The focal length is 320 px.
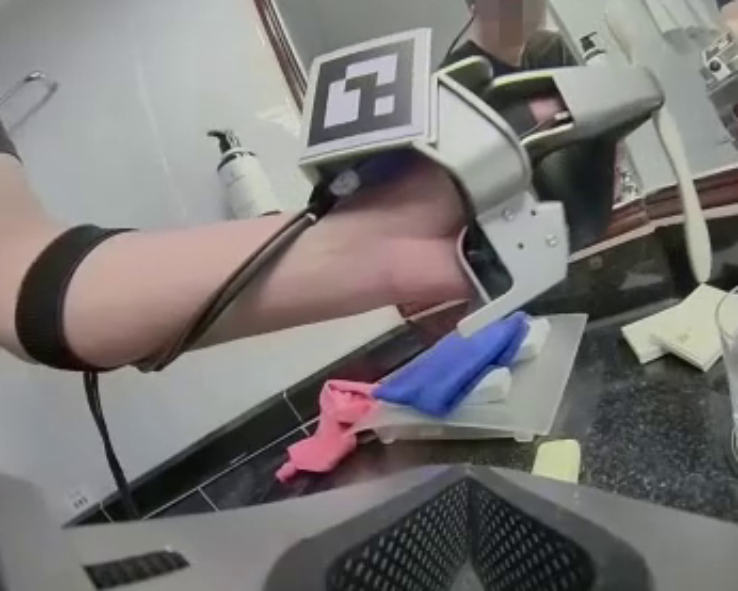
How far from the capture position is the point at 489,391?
0.842 feet

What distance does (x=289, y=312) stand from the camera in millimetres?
164

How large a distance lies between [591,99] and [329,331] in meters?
0.472

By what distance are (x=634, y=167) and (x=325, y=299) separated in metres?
0.340

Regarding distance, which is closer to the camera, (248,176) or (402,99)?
(402,99)

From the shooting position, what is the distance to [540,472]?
17.2 cm

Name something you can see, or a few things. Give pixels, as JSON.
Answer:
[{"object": "toothbrush handle", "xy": [698, 244]}]

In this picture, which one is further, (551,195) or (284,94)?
(284,94)

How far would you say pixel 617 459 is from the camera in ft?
0.505

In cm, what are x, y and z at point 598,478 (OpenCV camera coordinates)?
(13.9, 12.2, 15.2)

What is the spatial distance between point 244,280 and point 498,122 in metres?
0.131

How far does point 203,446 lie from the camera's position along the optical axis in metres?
0.512

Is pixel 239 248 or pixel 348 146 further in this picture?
pixel 239 248

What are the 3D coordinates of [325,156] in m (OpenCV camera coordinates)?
(-0.021, -0.060, 0.140)

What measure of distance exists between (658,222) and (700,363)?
0.168 meters

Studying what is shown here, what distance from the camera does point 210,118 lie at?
1.666ft

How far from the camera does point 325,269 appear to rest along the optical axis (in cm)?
15.8

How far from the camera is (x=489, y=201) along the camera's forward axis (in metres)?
0.124
